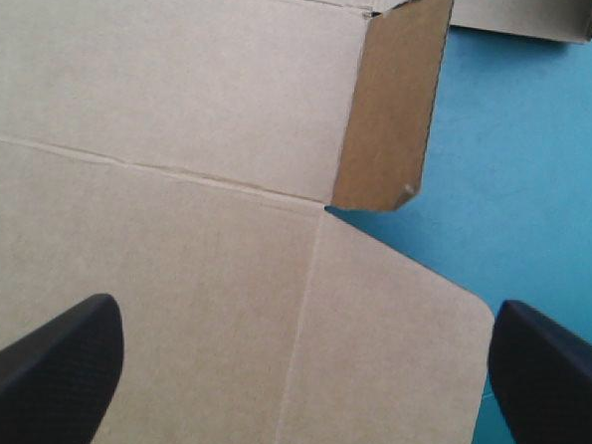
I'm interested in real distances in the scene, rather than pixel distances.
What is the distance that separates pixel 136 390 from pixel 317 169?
15.3cm

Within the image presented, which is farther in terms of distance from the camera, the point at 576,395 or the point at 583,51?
the point at 583,51

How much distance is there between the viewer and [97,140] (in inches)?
10.43

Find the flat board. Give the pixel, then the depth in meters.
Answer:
(184, 137), 0.261 meters

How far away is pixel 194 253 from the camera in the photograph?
0.264 metres

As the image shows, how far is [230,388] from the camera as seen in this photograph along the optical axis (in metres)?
0.266

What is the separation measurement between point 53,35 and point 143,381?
19.2cm

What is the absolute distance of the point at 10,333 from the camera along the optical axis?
0.905 ft

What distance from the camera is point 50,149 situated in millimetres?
268

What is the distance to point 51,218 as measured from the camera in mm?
270

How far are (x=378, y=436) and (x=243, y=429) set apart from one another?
0.071 meters

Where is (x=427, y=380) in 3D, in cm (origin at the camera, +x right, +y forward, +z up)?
(6.7, 25.6, -8.1)

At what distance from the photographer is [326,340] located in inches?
10.22

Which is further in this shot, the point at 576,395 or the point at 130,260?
the point at 130,260

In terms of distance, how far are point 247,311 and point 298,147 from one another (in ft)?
0.297

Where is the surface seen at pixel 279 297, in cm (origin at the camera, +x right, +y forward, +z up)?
(-0.9, 26.1, -4.0)

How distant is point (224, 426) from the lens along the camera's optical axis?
26.8 cm
